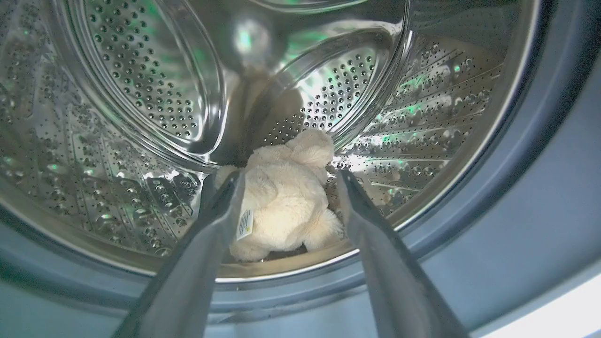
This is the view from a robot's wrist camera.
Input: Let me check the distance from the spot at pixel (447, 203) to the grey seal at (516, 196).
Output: about 45 mm
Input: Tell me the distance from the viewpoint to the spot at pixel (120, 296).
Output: about 147 mm
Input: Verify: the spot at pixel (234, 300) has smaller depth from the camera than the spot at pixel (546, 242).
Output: no
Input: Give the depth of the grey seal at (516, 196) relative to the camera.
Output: about 140 mm
